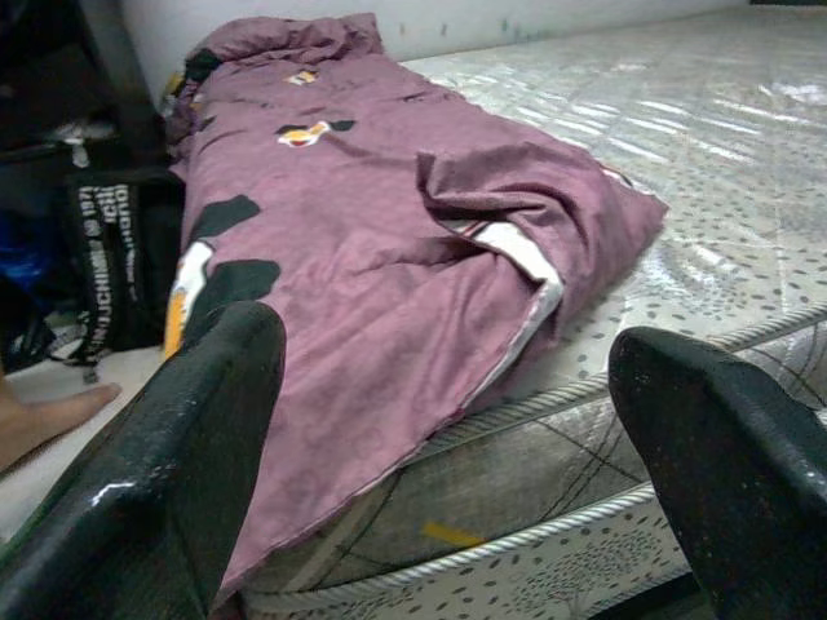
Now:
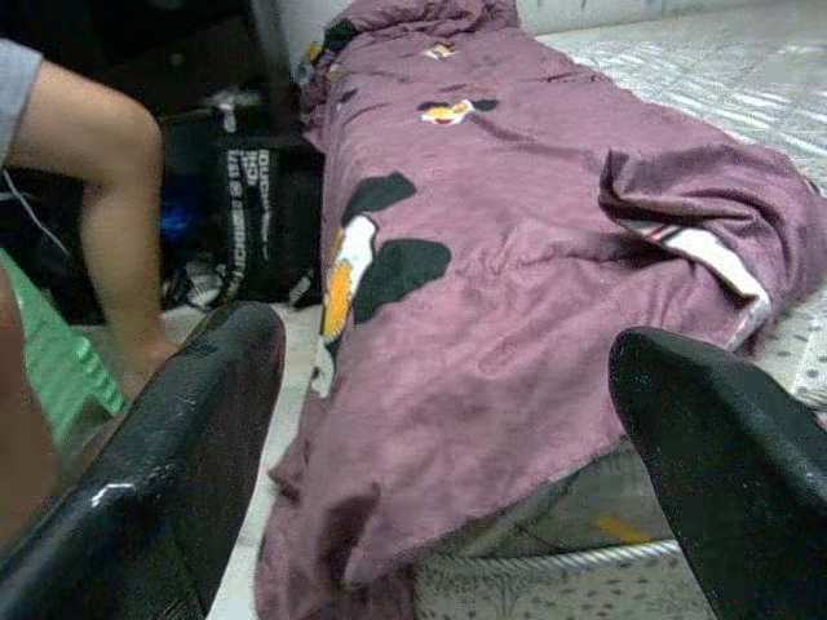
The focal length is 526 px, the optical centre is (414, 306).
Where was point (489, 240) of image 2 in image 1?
[321, 254]
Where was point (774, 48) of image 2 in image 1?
[608, 66]
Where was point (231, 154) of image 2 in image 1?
[84, 191]
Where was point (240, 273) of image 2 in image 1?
[106, 318]
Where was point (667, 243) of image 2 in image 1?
[475, 238]
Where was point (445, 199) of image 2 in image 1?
[286, 218]
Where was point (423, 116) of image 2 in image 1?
[279, 140]
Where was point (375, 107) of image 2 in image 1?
[231, 134]
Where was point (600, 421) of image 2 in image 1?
[407, 425]
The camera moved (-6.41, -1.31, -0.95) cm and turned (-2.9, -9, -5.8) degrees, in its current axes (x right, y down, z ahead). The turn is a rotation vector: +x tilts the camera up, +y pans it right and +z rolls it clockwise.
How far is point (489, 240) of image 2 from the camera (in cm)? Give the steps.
In image 1: (321, 254)
Lens distortion: small
Without the rotation = (321, 254) rotated by (2.9, 9, 5.8) degrees = (411, 223)
Parallax in x = 411 - 489 = -78 px
Pixels from centre = 411 - 414 = -3 px
Depth = (focal length × move right - pixels from centre × move ahead) / parallax = (526 × (-6.41) - (-3) × (-0.95)) / (-78) = (-3371.66 - 2.85) / (-78) = -3374.51 / (-78) = 43.3 cm
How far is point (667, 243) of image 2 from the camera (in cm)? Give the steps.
In image 1: (475, 238)
Lens distortion: small
Without the rotation = (475, 238) rotated by (2.9, 9, 5.8) degrees = (570, 219)
Parallax in x = 570 - 667 = -97 px
Pixels from centre = 570 - 414 = 156 px
Depth = (focal length × move right - pixels from centre × move ahead) / parallax = (526 × (-6.41) - 156 × (-0.95)) / (-97) = (-3371.66 - (-148.2)) / (-97) = -3223.46 / (-97) = 33.2 cm
